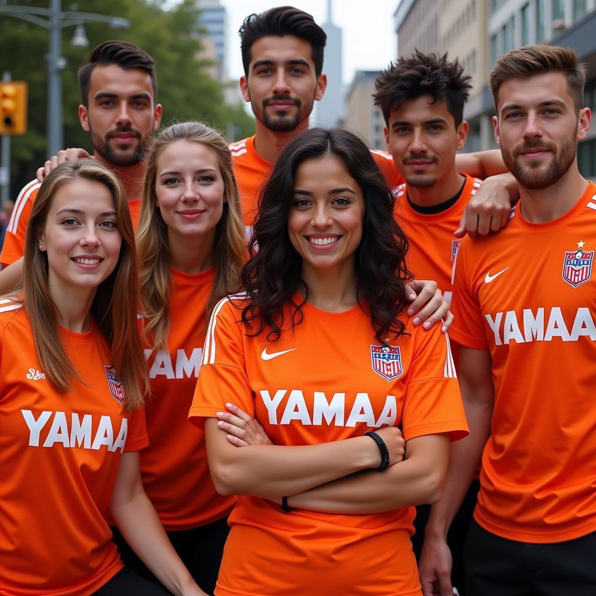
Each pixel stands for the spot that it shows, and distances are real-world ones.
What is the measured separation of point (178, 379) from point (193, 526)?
74cm

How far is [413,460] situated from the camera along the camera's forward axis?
3.28m

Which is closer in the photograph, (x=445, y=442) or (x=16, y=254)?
(x=445, y=442)

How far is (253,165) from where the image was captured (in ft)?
18.1

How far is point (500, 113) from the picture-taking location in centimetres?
393

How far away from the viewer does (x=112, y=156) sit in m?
5.35

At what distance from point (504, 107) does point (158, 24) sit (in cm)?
3473

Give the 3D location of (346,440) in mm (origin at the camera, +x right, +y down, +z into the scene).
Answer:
(184, 544, 3238)

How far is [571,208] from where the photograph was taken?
12.5 ft

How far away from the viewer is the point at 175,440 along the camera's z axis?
411 centimetres

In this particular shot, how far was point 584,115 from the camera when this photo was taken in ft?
13.0

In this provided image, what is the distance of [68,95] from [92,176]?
31.2 m

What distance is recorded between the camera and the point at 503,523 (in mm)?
3782

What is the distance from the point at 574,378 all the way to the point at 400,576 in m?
1.14

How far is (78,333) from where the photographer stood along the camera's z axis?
3.75m

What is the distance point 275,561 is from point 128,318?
1.29 meters

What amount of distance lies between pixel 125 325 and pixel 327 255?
3.24ft

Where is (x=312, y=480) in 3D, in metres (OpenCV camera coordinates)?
(0.05, 0.69, 3.21)

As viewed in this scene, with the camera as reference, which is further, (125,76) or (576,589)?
(125,76)

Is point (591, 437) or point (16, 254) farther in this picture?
point (16, 254)

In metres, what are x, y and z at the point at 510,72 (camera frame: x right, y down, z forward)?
(0.98, -1.03, 3.90)
